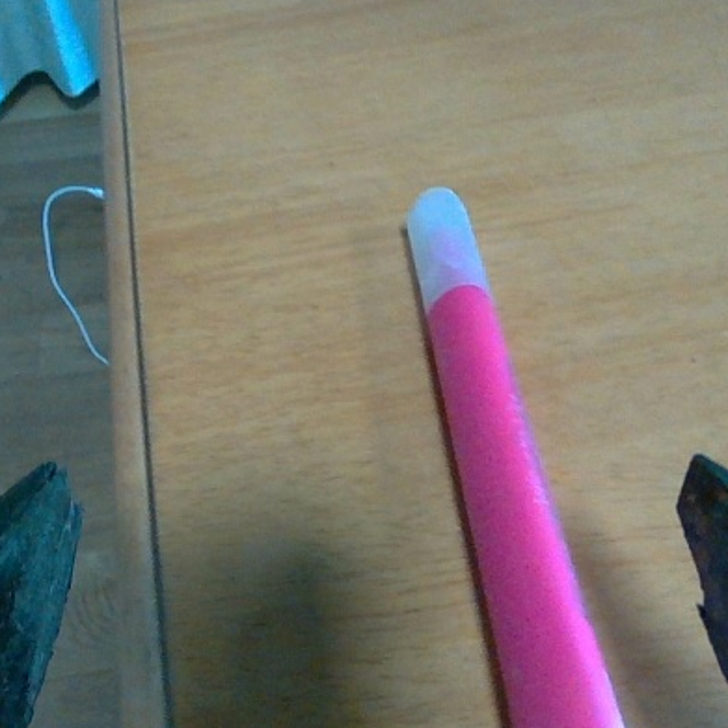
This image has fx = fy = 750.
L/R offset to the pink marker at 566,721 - right by 3.1 centimeters
